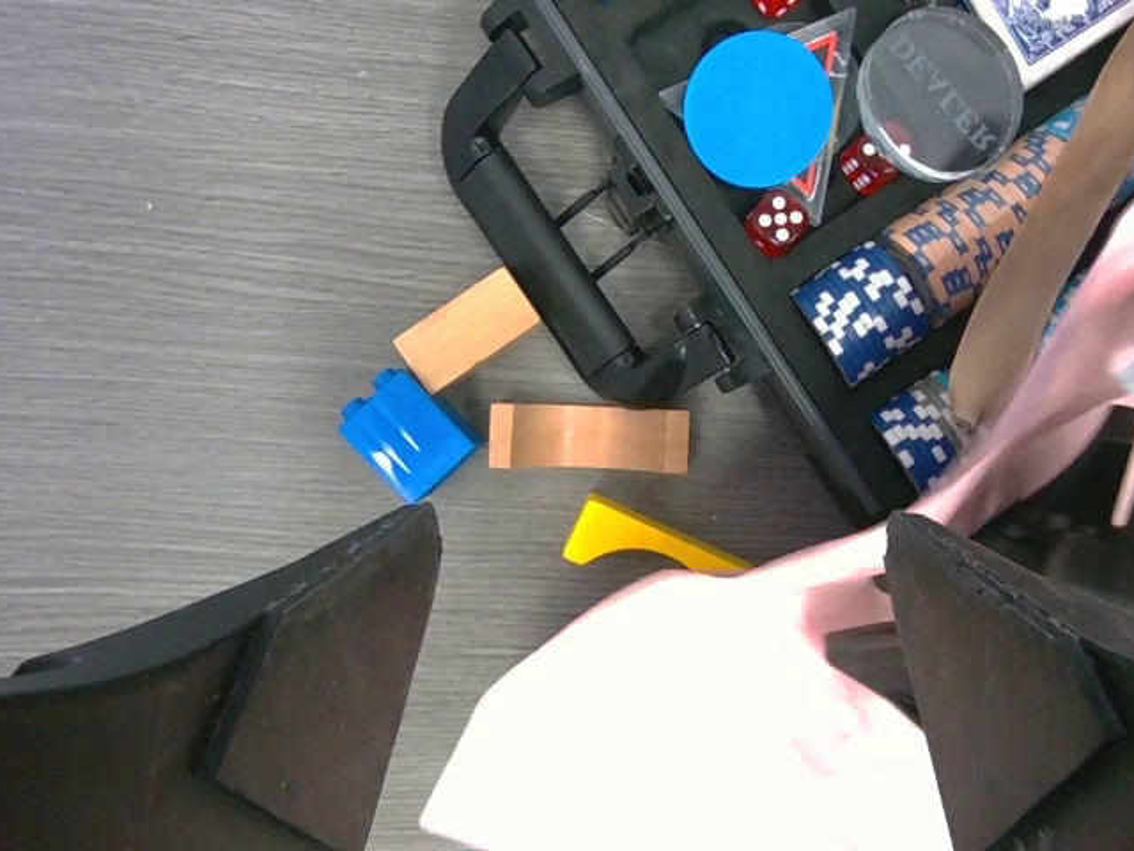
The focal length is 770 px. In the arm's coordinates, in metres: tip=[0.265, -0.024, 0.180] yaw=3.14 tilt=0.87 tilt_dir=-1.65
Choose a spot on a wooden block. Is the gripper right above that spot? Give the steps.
Wooden block: at (544, 435)
Where the gripper would land: (627, 473)
Offset right in the picture ≈ -0.032 m
Offset up in the picture ≈ 0.015 m
Picture right, in the arm's axes = (cos(yaw), sin(yaw)) = (cos(3.14), sin(3.14)) = (-1.000, 0.002)
Picture up, in the arm's axes = (-sin(yaw), cos(yaw)) = (-0.002, -1.000)
Move = offset right × picture right + offset up × picture up = -0.032 × (-1.000, 0.002) + 0.015 × (-0.002, -1.000) = (0.032, -0.015) m
Goal = tip + move = (0.265, -0.024) + (0.032, -0.015) = (0.297, -0.039) m
Length of the move = √(0.032² + (-0.015)²) = 0.035 m
Lined up (within 0.02 m)? 0.035 ≥ 0.02, so no
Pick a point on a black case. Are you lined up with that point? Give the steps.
Black case: at (608, 52)
Where the gripper would land: (627, 473)
Offset right in the picture ≈ -0.007 m
Offset up in the picture ≈ 0.144 m
Picture right, in the arm's axes = (cos(yaw), sin(yaw)) = (cos(3.14), sin(3.14)) = (-1.000, 0.002)
Picture up, in the arm's axes = (-sin(yaw), cos(yaw)) = (-0.002, -1.000)
Move = offset right × picture right + offset up × picture up = -0.007 × (-1.000, 0.002) + 0.144 × (-0.002, -1.000) = (0.007, -0.144) m
Goal = tip + move = (0.265, -0.024) + (0.007, -0.144) = (0.272, -0.168) m
Length of the move = √(0.007² + (-0.144)²) = 0.144 m
Lined up (within 0.02 m)? 0.144 ≥ 0.02, so no
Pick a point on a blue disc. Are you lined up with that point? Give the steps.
Blue disc: at (759, 105)
Where the gripper would land: (627, 473)
Offset right in the picture ≈ 0.043 m
Offset up in the picture ≈ 0.126 m
Picture right, in the arm's axes = (cos(yaw), sin(yaw)) = (cos(3.14), sin(3.14)) = (-1.000, 0.002)
Picture up, in the arm's axes = (-sin(yaw), cos(yaw)) = (-0.002, -1.000)
Move = offset right × picture right + offset up × picture up = 0.043 × (-1.000, 0.002) + 0.126 × (-0.002, -1.000) = (-0.043, -0.126) m
Goal = tip + move = (0.265, -0.024) + (-0.043, -0.126) = (0.222, -0.150) m
Length of the move = √((-0.043)² + (-0.126)²) = 0.133 m
Lined up (within 0.02 m)? 0.133 ≥ 0.02, so no
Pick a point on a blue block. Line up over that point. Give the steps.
Blue block: at (404, 429)
Where the gripper would land: (627, 473)
Offset right in the picture ≈ -0.081 m
Offset up in the picture ≈ 0.018 m
Picture right, in the arm's axes = (cos(yaw), sin(yaw)) = (cos(3.14), sin(3.14)) = (-1.000, 0.002)
Picture up, in the arm's axes = (-sin(yaw), cos(yaw)) = (-0.002, -1.000)
Move = offset right × picture right + offset up × picture up = -0.081 × (-1.000, 0.002) + 0.018 × (-0.002, -1.000) = (0.081, -0.018) m
Goal = tip + move = (0.265, -0.024) + (0.081, -0.018) = (0.346, -0.042) m
Length of the move = √(0.081² + (-0.018)²) = 0.083 m
Lined up before the move (within 0.02 m)? 0.083 ≥ 0.02, so no
